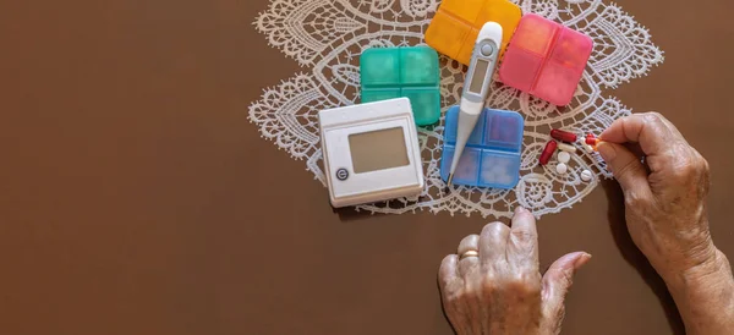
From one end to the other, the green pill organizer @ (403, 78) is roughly 2.7 inches.
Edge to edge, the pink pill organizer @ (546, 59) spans 2.4 inches.
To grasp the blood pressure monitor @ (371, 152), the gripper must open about 2.8 inches.
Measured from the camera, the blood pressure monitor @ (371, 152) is 28.1 inches away.
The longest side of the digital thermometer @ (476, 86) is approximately 4.9 inches.
